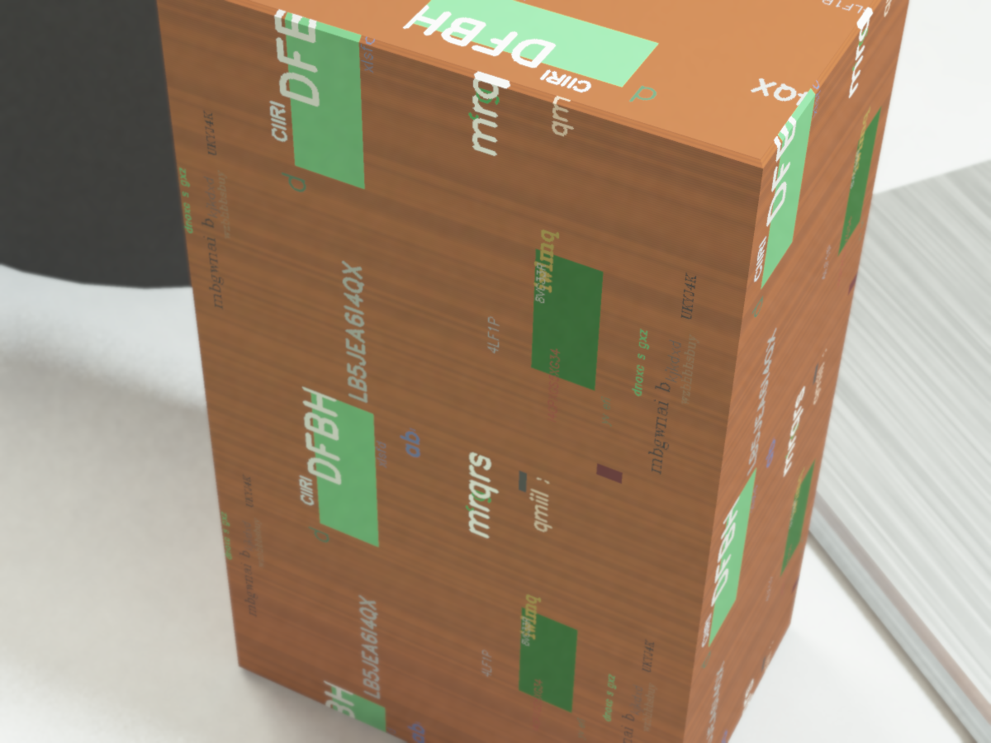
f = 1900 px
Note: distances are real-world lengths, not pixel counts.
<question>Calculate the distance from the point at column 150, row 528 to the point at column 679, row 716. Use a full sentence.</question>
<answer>The direct distance between the point at column 150, row 528 and the point at column 679, row 716 works out to 5.8 inches.</answer>
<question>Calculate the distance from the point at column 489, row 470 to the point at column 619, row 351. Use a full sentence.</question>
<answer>The direct distance between the point at column 489, row 470 and the point at column 619, row 351 works out to 1.7 inches.</answer>
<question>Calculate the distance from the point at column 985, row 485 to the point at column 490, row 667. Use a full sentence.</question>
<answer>The direct distance between the point at column 985, row 485 and the point at column 490, row 667 works out to 5.4 inches.</answer>
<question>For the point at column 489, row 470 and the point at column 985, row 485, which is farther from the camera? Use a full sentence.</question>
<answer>Between the point at column 489, row 470 and the point at column 985, row 485, the more distant from the lens is the point at column 985, row 485.</answer>
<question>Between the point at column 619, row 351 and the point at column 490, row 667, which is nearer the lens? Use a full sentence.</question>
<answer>Of the point at column 490, row 667 and the point at column 619, row 351, nearest the camera position is the point at column 619, row 351.</answer>
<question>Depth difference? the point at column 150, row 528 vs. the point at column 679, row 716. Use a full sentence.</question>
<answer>The depth gap between the point at column 679, row 716 and the farther point at column 150, row 528 is 3.6 inches.</answer>
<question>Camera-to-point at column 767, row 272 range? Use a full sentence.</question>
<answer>Along the camera's viewing axis, the point at column 767, row 272 is 11.0 inches out.</answer>
